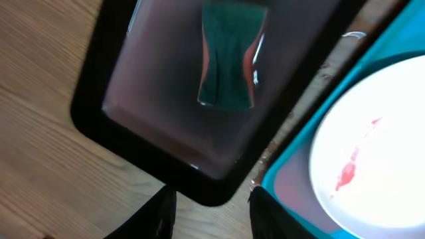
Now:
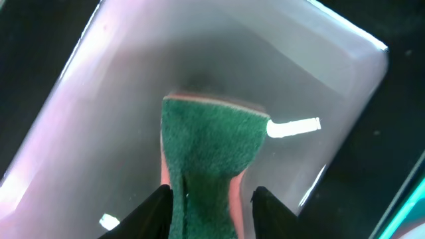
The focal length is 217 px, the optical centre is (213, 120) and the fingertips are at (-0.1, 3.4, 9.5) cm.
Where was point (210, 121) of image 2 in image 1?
[230, 13]
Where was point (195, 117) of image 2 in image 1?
[221, 12]
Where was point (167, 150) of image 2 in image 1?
[206, 33]
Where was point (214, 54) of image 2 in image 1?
out of view
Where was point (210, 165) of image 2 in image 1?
[230, 38]
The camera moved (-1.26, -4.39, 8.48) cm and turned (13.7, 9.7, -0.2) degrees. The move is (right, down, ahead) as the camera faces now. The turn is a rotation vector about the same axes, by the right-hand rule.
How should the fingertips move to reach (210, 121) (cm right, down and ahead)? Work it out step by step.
Match in image 1: (230, 13)
Lens distortion: small
With the camera's turn undone = (230, 13) rotated by (-13.7, -9.7, 0.2) degrees = (193, 72)
Shift in y = 72 - 121 = -49 px
Pixels from centre = 72 - 120 = -48 px
Depth = (focal length × move down - pixels from centre × move ahead) / shift = (217 × (-4.39) - (-48) × 8.48) / (-49) = (-952.63 - (-407.04)) / (-49) = -545.59 / (-49) = 11.1 cm
Right of the camera = (x - centre x) × depth / focal length = (210 - 213) × 11.1 / 217 = -0.2 cm
Down from the camera = (y - centre y) × depth / focal length = (121 - 120) × 11.1 / 217 = 0.1 cm
From the fingertips = (right, down, depth) - fingertips = (-0.2, 0.1, 11.1) - (-0.1, 3.4, 9.5) = (-0.1, -3.3, 1.6) cm
If I closed now, would that point be between the fingertips? no
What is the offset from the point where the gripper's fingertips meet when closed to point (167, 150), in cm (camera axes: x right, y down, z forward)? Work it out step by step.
Match in image 1: (206, 33)
Lens distortion: small
With the camera's turn undone = (206, 33) rotated by (-13.7, -9.7, 0.2) degrees = (170, 88)
Shift in y = 88 - 150 = -62 px
Pixels from centre = 88 - 120 = -32 px
Depth = (focal length × move down - pixels from centre × move ahead) / shift = (217 × (-4.39) - (-32) × 8.48) / (-62) = (-952.63 - (-271.36)) / (-62) = -681.27 / (-62) = 11.0 cm
Right of the camera = (x - centre x) × depth / focal length = (167 - 213) × 11.0 / 217 = -2.3 cm
Down from the camera = (y - centre y) × depth / focal length = (150 - 120) × 11.0 / 217 = 1.5 cm
From the fingertips = (right, down, depth) - fingertips = (-2.3, 1.5, 11.0) - (-0.1, 3.4, 9.5) = (-2.2, -1.9, 1.5) cm
If I closed now, would that point be between the fingertips? no
